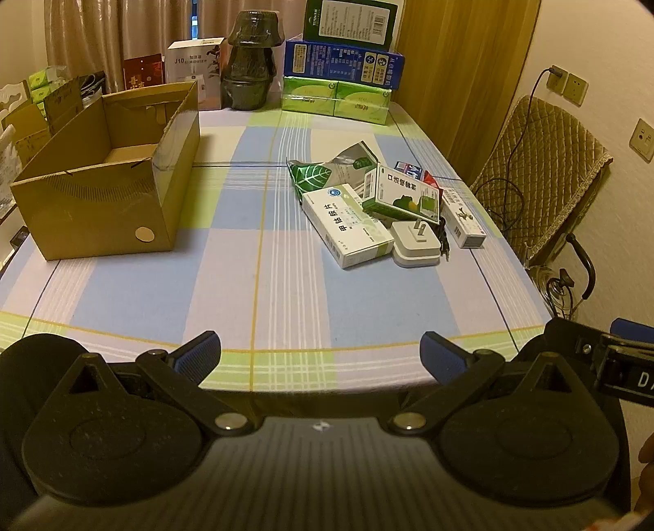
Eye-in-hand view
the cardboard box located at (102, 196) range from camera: 266 millimeters
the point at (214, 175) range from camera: 479 millimeters
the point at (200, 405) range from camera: 64 millimeters
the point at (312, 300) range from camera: 326 millimeters
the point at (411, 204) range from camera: 392 millimeters
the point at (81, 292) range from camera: 282 millimeters
